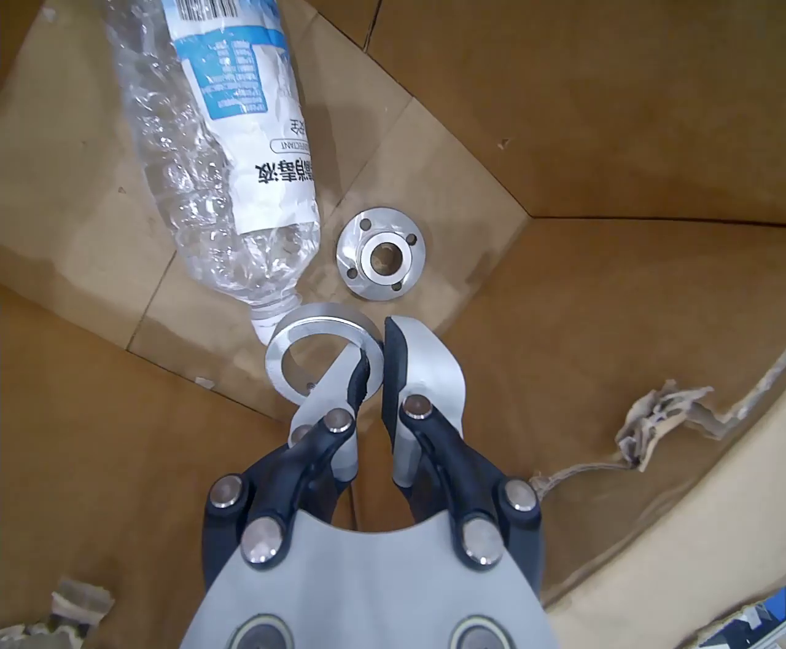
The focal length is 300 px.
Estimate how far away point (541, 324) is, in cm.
15.4
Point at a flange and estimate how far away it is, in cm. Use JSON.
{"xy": [381, 252], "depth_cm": 19.7}
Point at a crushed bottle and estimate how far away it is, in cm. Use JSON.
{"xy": [209, 153], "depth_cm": 12.2}
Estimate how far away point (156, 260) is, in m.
0.174
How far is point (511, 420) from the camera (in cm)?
14.2
